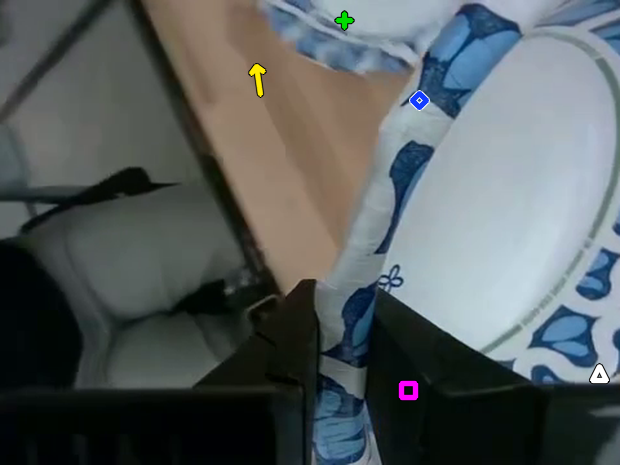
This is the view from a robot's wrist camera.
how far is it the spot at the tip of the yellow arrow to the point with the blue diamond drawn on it Approximately 27.8 cm
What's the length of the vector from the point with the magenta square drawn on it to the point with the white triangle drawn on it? Approximately 13.3 cm
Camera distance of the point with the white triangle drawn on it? Approximately 15.9 cm
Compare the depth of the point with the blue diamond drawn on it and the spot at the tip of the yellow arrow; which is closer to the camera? The point with the blue diamond drawn on it
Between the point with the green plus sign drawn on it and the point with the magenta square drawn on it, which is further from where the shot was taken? The point with the green plus sign drawn on it
